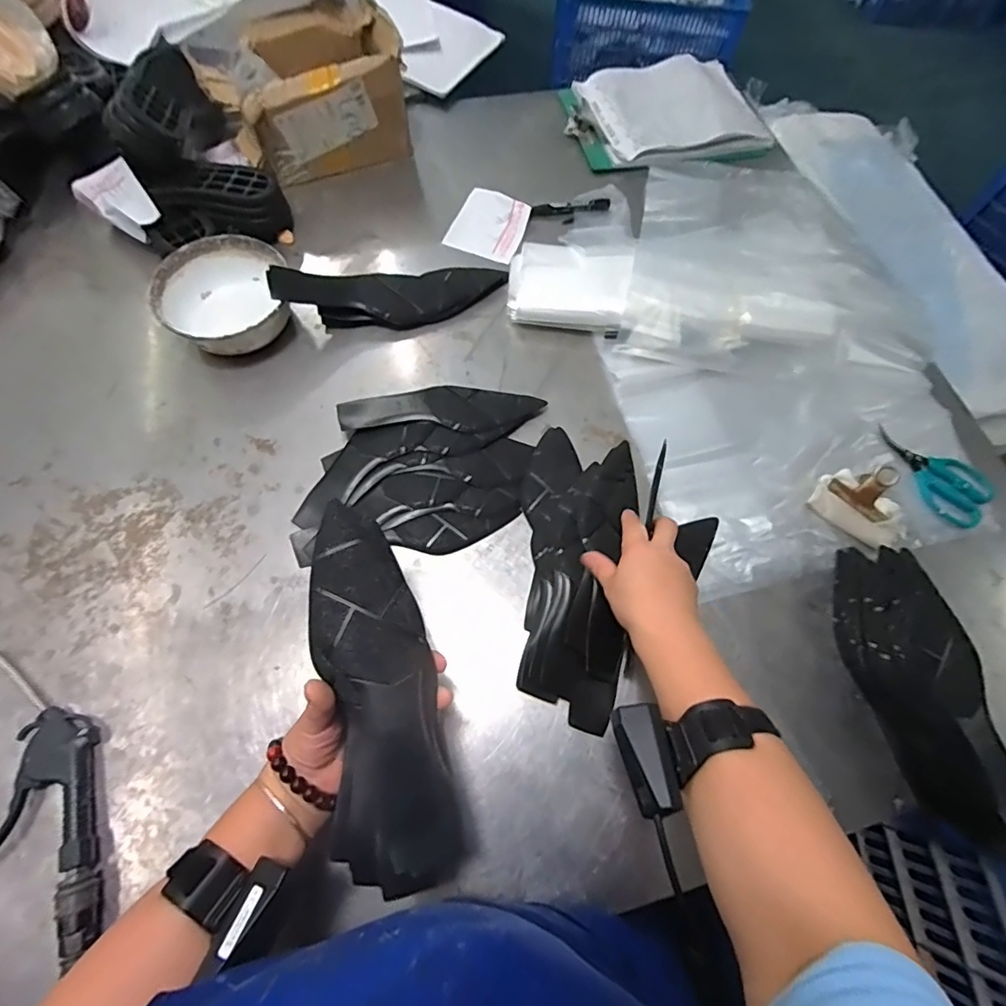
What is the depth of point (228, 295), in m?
0.589
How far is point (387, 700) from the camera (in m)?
0.362
